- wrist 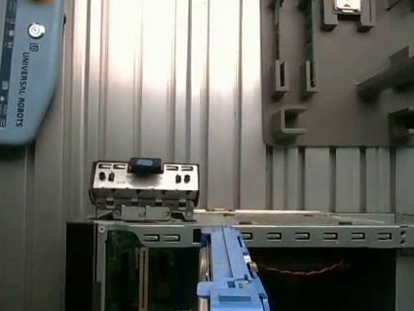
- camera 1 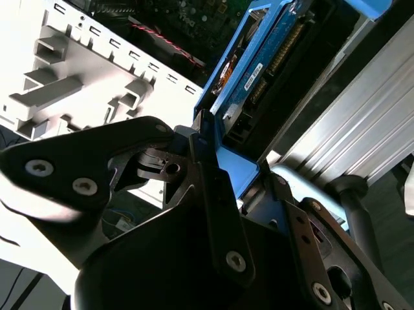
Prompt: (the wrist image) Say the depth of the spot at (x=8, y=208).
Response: Roughly 43.4 cm.

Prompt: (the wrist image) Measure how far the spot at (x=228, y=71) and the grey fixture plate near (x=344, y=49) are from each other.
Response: Roughly 14.7 cm in a straight line.

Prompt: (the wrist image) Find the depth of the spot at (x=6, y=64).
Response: Depth: 41.7 cm.

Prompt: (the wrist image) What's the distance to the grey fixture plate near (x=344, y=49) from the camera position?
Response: Looks like 48.1 cm.

